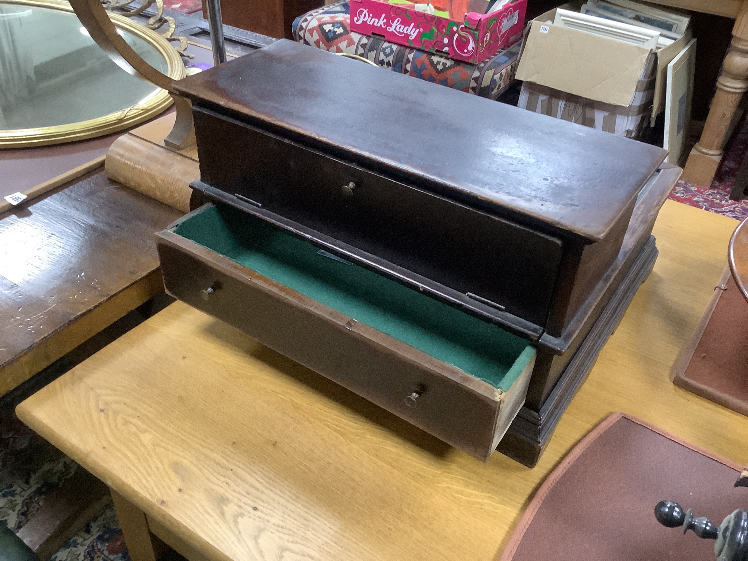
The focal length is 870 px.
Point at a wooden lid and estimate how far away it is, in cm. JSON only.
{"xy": [434, 137], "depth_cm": 93.9}
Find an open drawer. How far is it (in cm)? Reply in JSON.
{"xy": [351, 326], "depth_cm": 91.2}
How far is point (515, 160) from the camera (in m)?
0.908
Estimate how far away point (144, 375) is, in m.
1.057
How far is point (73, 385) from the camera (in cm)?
103.8
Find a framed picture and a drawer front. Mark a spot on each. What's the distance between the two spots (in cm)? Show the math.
Framed picture: pixel (679, 102), depth ≈ 206.4 cm
Drawer front: pixel (337, 348), depth ≈ 94.5 cm
Offset across the image ≈ 90.8 cm
Depth offset = 206.4 - 94.5 = 111.9 cm
Distance = √(offset across the image² + depth offset²) = √(90.8² + 111.9²) = 144.1 cm
